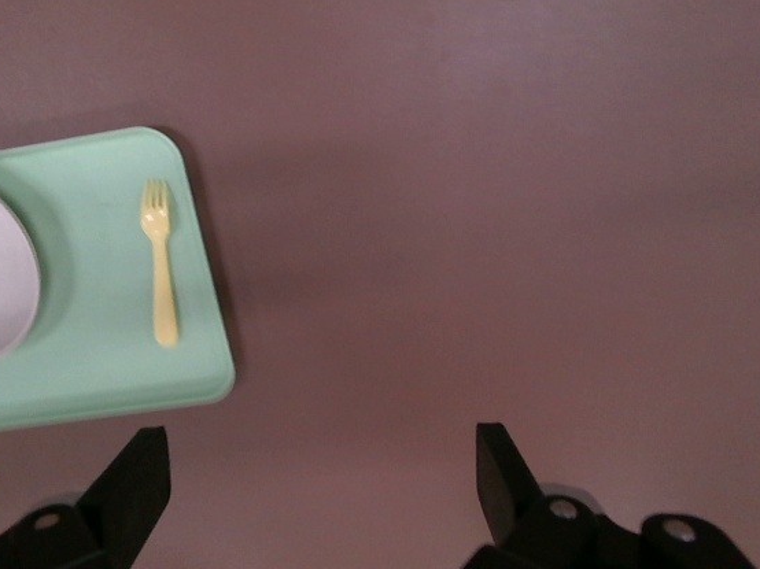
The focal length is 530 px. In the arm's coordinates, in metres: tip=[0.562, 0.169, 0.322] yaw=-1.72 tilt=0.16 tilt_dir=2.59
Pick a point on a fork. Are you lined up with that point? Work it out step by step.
Fork: at (161, 279)
Spot straight below the gripper: (364, 218)
Gap right in the image ~ -0.186 m
Gap up in the image ~ -0.056 m
Image right, in the arm's axes = (cos(yaw), sin(yaw)) = (cos(-1.72), sin(-1.72)) = (-0.149, -0.989)
Image up, in the arm's axes = (-sin(yaw), cos(yaw)) = (0.989, -0.149)
Move = gap right * image right + gap up * image up = -0.186 * (-0.149, -0.989) + (-0.056) * (0.989, -0.149) = (-0.028, 0.192) m
Target = tip + move = (0.562, 0.169) + (-0.028, 0.192) = (0.534, 0.361) m
Length of the move = sqrt((-0.028)**2 + 0.192**2) = 0.194 m
Lined up (within 0.02 m)? 0.194 >= 0.02, so no
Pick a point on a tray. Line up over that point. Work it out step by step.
Tray: at (124, 384)
Spot straight below the gripper: (364, 218)
Gap right in the image ~ -0.238 m
Gap up in the image ~ -0.169 m
Image right, in the arm's axes = (cos(yaw), sin(yaw)) = (cos(-1.72), sin(-1.72)) = (-0.149, -0.989)
Image up, in the arm's axes = (-sin(yaw), cos(yaw)) = (0.989, -0.149)
Move = gap right * image right + gap up * image up = -0.238 * (-0.149, -0.989) + (-0.169) * (0.989, -0.149) = (-0.132, 0.261) m
Target = tip + move = (0.562, 0.169) + (-0.132, 0.261) = (0.430, 0.430) m
Length of the move = sqrt((-0.132)**2 + 0.261**2) = 0.292 m
Lined up to begin with (within 0.02 m)? 0.292 >= 0.02, so no
